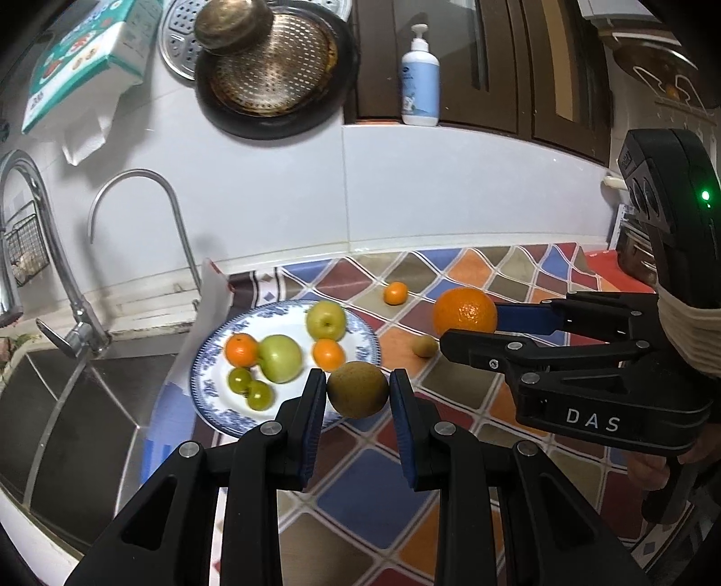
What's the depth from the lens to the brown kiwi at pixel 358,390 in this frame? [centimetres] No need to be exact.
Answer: roughly 11 centimetres
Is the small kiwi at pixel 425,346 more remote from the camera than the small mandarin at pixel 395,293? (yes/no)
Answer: no
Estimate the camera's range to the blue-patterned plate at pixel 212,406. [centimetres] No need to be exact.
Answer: roughly 24 centimetres
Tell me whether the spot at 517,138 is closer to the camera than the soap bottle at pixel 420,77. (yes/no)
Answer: no
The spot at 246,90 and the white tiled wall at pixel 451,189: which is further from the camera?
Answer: the white tiled wall at pixel 451,189
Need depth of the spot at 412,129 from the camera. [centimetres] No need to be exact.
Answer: roughly 35 centimetres
